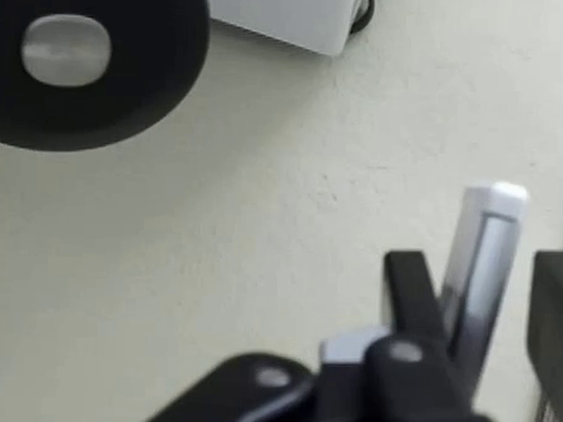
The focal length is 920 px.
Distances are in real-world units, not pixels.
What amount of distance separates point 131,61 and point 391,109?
0.999ft

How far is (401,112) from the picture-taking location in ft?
1.879

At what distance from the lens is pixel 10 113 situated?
29.4 cm

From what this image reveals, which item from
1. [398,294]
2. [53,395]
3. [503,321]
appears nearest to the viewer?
[398,294]

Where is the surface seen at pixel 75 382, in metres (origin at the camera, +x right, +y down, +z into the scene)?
(-0.106, 0.089, 0.482)

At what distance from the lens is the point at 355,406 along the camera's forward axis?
0.402 ft

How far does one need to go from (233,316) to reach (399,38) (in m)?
0.219

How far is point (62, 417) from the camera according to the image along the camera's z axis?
0.473 metres

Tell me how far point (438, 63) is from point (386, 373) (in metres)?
0.492

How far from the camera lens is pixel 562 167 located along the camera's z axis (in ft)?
1.866

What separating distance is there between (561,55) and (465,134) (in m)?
0.096

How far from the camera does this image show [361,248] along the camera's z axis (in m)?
0.530

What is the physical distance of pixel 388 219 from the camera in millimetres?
540

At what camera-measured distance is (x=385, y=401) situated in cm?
11.4

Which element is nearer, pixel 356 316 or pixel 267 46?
pixel 356 316

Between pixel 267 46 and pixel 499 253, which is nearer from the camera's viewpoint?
pixel 499 253

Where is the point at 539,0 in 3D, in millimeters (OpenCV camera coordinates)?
(177, -144, 624)
